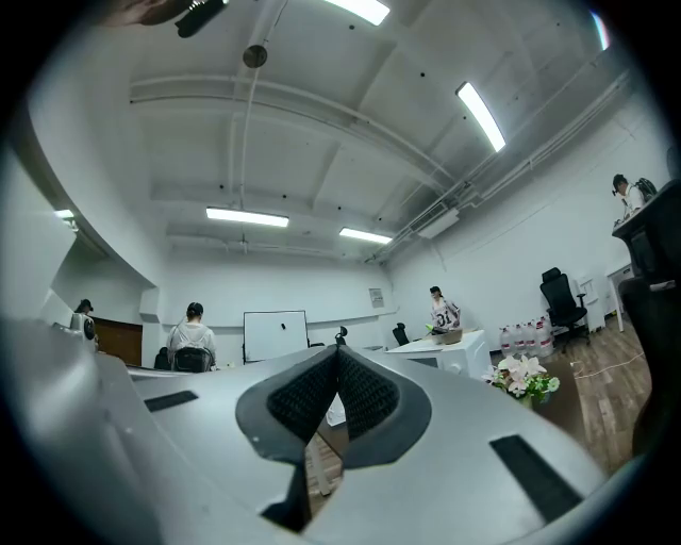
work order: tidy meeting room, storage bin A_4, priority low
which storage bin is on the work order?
A_4
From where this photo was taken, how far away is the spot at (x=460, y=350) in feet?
1.6
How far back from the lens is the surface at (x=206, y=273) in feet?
9.5
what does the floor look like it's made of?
wood or wood-look planks
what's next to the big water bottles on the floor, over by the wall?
a black office chair
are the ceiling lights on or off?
on
